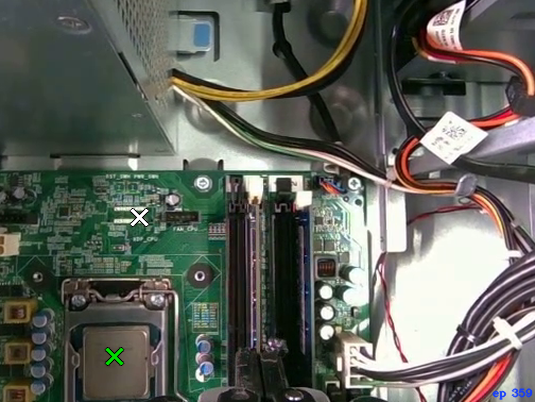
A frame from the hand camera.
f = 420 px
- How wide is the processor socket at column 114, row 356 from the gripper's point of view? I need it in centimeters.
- 3.1 centimetres, roughly.
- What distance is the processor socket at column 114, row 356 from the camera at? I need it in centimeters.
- 18.9 centimetres from the camera.
